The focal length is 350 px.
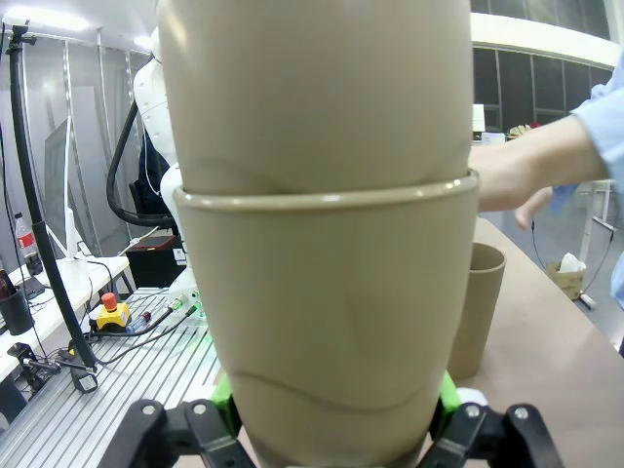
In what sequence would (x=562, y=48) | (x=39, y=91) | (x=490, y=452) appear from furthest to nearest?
(x=562, y=48) → (x=39, y=91) → (x=490, y=452)

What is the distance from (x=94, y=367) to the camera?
1.769 ft

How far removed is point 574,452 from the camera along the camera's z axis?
24.5 centimetres

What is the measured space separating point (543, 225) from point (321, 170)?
4.150m

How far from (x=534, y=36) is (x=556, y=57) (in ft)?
2.027

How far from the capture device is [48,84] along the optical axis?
2548 mm

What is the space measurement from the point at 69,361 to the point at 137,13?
13.985 feet

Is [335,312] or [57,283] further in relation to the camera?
[57,283]

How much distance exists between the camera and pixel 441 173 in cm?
6.2

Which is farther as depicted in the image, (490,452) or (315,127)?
(490,452)

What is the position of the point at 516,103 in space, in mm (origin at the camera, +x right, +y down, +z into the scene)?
(3640, -2543, 5052)

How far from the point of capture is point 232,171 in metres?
0.062

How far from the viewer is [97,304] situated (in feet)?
2.985

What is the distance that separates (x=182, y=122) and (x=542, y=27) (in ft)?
22.792

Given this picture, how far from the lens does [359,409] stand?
7.7 centimetres

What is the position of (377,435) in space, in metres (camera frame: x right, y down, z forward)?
(0.018, 0.050, 0.082)

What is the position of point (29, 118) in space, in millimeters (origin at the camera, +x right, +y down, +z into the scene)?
(-2669, -1223, 2358)

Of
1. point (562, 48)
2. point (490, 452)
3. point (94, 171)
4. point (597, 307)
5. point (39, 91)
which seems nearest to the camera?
point (490, 452)

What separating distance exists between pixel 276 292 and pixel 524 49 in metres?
6.816

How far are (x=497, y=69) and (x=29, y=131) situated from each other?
6.705 meters

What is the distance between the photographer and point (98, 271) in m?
0.935

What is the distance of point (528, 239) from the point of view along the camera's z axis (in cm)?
300.3
